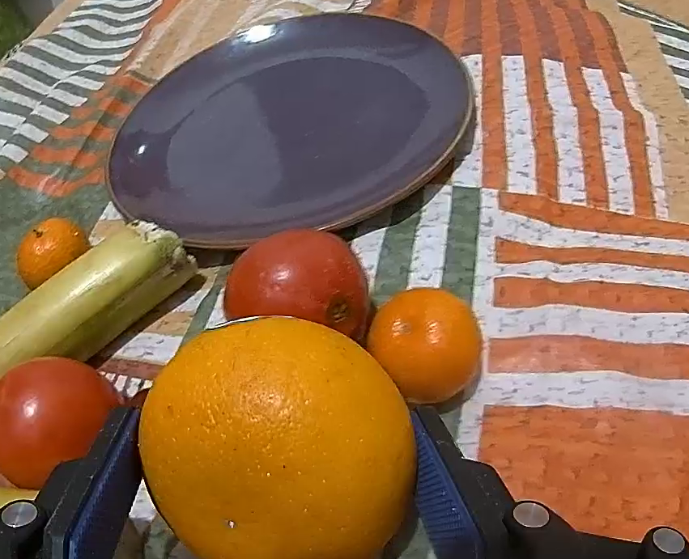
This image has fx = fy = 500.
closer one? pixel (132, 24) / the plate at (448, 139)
plate at (448, 139)
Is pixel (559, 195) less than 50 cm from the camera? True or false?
true
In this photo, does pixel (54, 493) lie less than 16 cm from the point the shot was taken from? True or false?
true
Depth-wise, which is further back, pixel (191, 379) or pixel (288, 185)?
pixel (288, 185)
